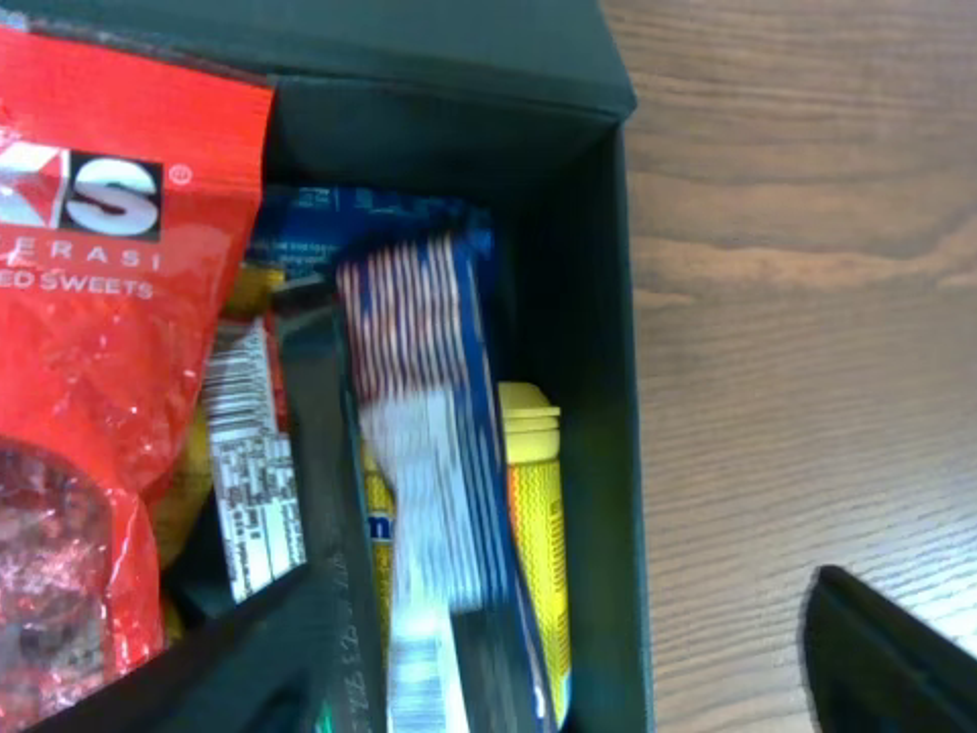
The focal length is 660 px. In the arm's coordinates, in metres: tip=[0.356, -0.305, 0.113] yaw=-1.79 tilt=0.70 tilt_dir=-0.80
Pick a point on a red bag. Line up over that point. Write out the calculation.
Red bag: at (86, 145)
Where the gripper would land: (447, 541)
Error right in the picture ≈ -0.072 m
Error up in the picture ≈ 0.075 m
Picture right, in the arm's axes = (cos(yaw), sin(yaw)) = (cos(-1.79), sin(-1.79)) = (-0.217, -0.976)
Picture up, in the arm's axes = (-sin(yaw), cos(yaw)) = (0.976, -0.217)
Move = error right · picture right + error up · picture up = -0.072 · (-0.217, -0.976) + 0.075 · (0.976, -0.217) = (0.089, 0.054) m
Target = tip + move = (0.356, -0.305) + (0.089, 0.054) = (0.445, -0.251) m
Distance to move = √(0.089² + 0.054²) = 0.104 m
Lined up before moving (within 0.02 m)? 0.104 ≥ 0.02, so no
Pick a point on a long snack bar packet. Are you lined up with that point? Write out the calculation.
Long snack bar packet: at (467, 672)
Where the gripper would land: (447, 541)
Error right in the picture ≈ 0.005 m
Error up in the picture ≈ -0.030 m
Picture right, in the arm's axes = (cos(yaw), sin(yaw)) = (cos(-1.79), sin(-1.79)) = (-0.217, -0.976)
Picture up, in the arm's axes = (-sin(yaw), cos(yaw)) = (0.976, -0.217)
Move = error right · picture right + error up · picture up = 0.005 · (-0.217, -0.976) + (-0.030) · (0.976, -0.217) = (-0.030, 0.002) m
Target = tip + move = (0.356, -0.305) + (-0.030, 0.002) = (0.326, -0.303) m
Distance to move = √((-0.030)² + 0.002²) = 0.030 m
Lined up (within 0.02 m)? 0.030 ≥ 0.02, so no
